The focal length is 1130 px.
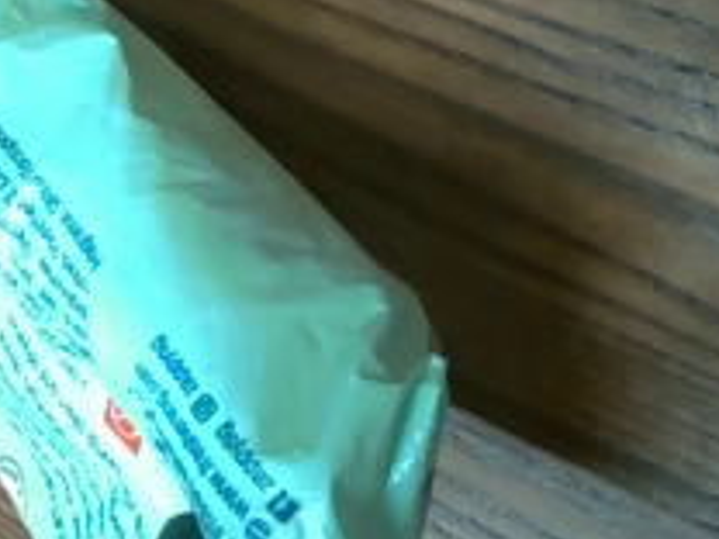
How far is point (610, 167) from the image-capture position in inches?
5.67

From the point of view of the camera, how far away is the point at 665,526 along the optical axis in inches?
5.96

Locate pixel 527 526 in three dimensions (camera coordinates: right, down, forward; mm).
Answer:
(23, 35, 160)

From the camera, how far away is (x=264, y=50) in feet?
0.53

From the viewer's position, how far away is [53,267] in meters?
0.10

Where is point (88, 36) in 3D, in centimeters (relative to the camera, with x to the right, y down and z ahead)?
(-2.9, -2.5, 11.8)

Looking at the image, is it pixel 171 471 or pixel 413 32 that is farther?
pixel 413 32

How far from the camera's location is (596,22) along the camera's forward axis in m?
0.14

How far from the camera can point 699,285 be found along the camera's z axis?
0.14 metres

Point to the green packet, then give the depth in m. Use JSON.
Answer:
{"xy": [95, 312], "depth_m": 0.099}

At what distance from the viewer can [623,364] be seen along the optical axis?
0.15 meters

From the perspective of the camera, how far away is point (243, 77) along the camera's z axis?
0.16 meters

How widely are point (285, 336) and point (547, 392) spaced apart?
7.1 cm

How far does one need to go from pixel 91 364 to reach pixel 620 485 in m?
0.08

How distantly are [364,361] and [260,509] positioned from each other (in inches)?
0.59
